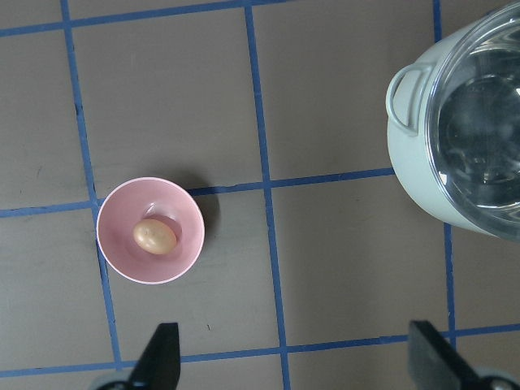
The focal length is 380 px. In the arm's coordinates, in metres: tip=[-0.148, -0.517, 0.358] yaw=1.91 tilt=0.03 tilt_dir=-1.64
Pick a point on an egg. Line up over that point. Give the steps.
Egg: pixel (154, 236)
Where the gripper would land: (278, 213)
Offset right in the picture ≈ -0.162 m
Offset up in the picture ≈ -0.023 m
Picture right, in the arm's axes = (cos(yaw), sin(yaw)) = (cos(1.91), sin(1.91)) = (-0.333, 0.943)
Picture up, in the arm's axes = (-sin(yaw), cos(yaw)) = (-0.943, -0.333)
Move = offset right × picture right + offset up × picture up = -0.162 × (-0.333, 0.943) + (-0.023) × (-0.943, -0.333) = (0.076, -0.145) m
Goal = tip + move = (-0.148, -0.517) + (0.076, -0.145) = (-0.072, -0.662) m
Length of the move = √(0.076² + (-0.145)²) = 0.164 m
Lined up before the move (within 0.02 m)? 0.164 ≥ 0.02, so no
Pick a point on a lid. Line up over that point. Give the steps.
Lid: pixel (474, 101)
Where the gripper would land: (278, 213)
Offset right in the picture ≈ 0.237 m
Offset up in the picture ≈ 0.141 m
Picture right, in the arm's axes = (cos(yaw), sin(yaw)) = (cos(1.91), sin(1.91)) = (-0.333, 0.943)
Picture up, in the arm's axes = (-sin(yaw), cos(yaw)) = (-0.943, -0.333)
Move = offset right × picture right + offset up × picture up = 0.237 × (-0.333, 0.943) + 0.141 × (-0.943, -0.333) = (-0.212, 0.177) m
Goal = tip + move = (-0.148, -0.517) + (-0.212, 0.177) = (-0.360, -0.340) m
Length of the move = √((-0.212)² + 0.177²) = 0.276 m
Lined up before the move (within 0.02 m)? 0.276 ≥ 0.02, so no
